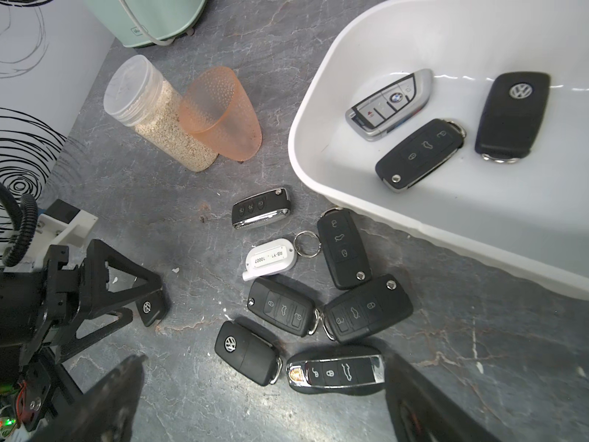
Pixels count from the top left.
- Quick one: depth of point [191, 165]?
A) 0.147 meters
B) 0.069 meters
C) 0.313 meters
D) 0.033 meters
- C) 0.313 meters
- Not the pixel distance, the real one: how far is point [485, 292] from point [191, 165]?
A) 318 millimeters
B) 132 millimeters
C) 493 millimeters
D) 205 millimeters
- A) 318 millimeters
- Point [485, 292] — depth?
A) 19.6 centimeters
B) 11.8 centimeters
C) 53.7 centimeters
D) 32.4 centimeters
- A) 19.6 centimeters
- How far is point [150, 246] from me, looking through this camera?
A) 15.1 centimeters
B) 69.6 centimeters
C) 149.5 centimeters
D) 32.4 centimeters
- D) 32.4 centimeters
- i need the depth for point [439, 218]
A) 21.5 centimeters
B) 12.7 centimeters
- A) 21.5 centimeters
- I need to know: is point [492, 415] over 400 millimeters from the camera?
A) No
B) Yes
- A) No
